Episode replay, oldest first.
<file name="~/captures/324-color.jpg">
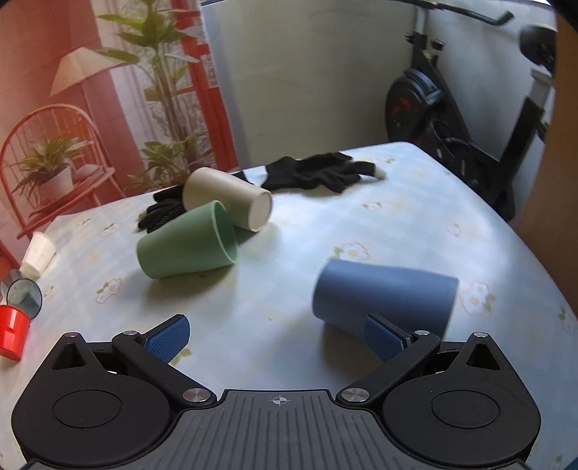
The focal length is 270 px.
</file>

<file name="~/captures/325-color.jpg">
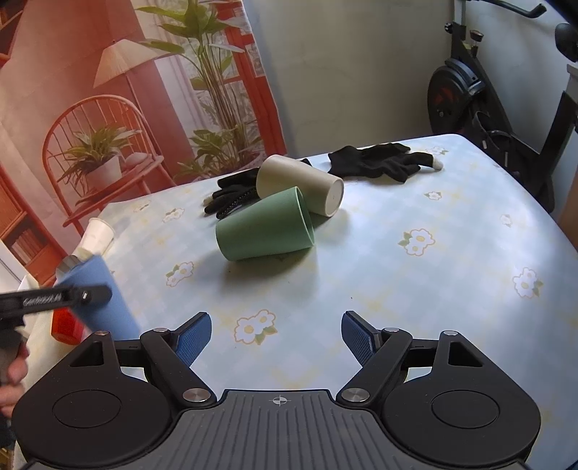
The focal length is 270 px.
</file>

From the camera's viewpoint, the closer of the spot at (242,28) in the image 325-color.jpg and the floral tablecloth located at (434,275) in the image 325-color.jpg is the floral tablecloth located at (434,275) in the image 325-color.jpg.
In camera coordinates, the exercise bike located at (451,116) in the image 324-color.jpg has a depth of 28.8 inches.
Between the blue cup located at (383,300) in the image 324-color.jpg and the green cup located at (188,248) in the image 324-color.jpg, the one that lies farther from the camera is the green cup.
